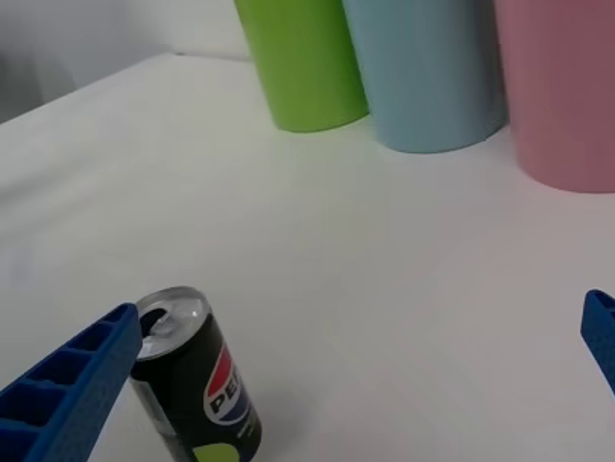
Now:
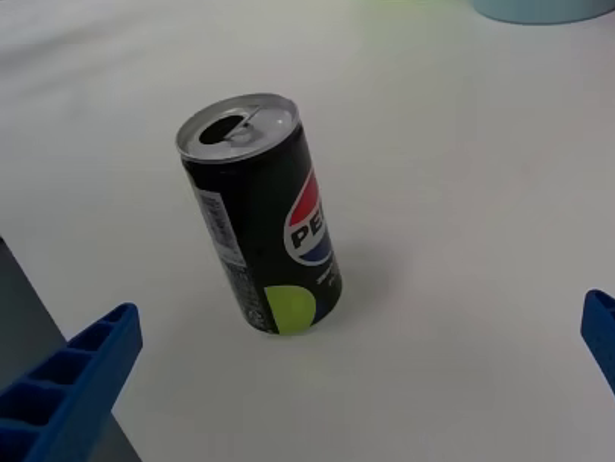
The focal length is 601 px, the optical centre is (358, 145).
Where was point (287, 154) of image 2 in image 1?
[201, 340]
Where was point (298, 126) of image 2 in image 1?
[208, 315]
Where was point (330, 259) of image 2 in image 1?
[247, 413]
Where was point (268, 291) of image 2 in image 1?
[196, 451]
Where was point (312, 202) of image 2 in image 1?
[225, 373]
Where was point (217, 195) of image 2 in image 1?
[146, 383]
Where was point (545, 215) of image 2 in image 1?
[429, 345]
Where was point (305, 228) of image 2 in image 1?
[222, 396]
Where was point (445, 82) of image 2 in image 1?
[350, 219]
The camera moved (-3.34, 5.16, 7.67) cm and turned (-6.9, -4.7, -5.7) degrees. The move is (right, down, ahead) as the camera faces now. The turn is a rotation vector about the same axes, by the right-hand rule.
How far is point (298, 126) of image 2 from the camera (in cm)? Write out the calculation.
Same point in image 1: (208, 315)
Lens distortion: small
Without the rotation = (208, 315) rotated by (6.9, 4.7, 5.7) degrees = (251, 224)
Disparity in y = 224 - 126 = 98 px
Pixels from centre = 224 - 145 = 79 px
Depth = (focal length * move down - pixels from centre * move ahead) / disparity = (601 * 5.16 - 79 * 7.67) / 98 = (3101.16 - 605.93) / 98 = 2495.23 / 98 = 25.5 cm
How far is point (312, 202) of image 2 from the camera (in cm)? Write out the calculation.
Same point in image 1: (225, 373)
Lens distortion: small
Without the rotation = (225, 373) rotated by (6.9, 4.7, 5.7) degrees = (262, 280)
Disparity in y = 280 - 202 = 78 px
Pixels from centre = 280 - 145 = 135 px
Depth = (focal length * move down - pixels from centre * move ahead) / disparity = (601 * 5.16 - 135 * 7.67) / 78 = (3101.16 - 1035.45) / 78 = 2065.71 / 78 = 26.5 cm
